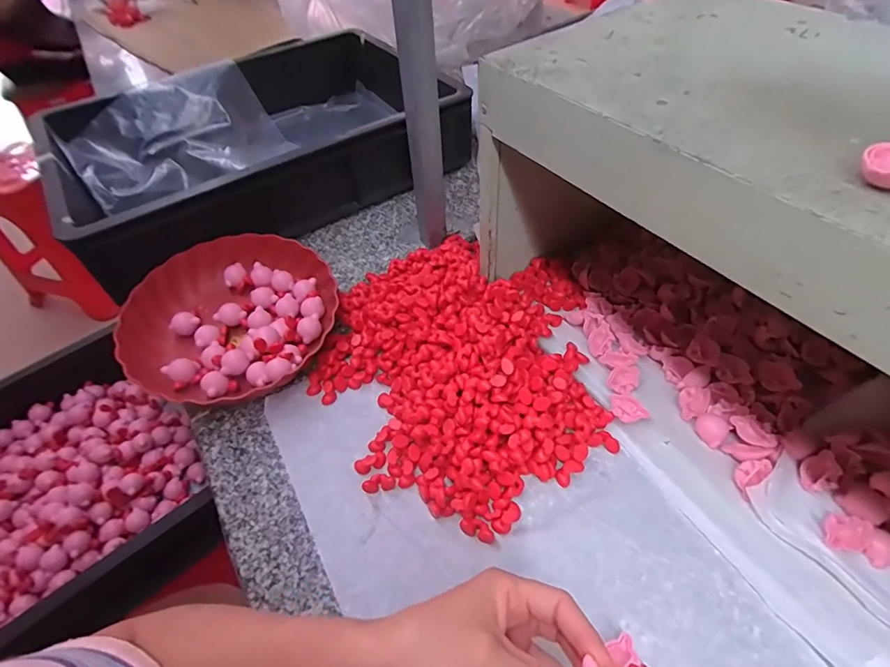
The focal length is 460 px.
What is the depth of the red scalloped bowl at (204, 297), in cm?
56.0
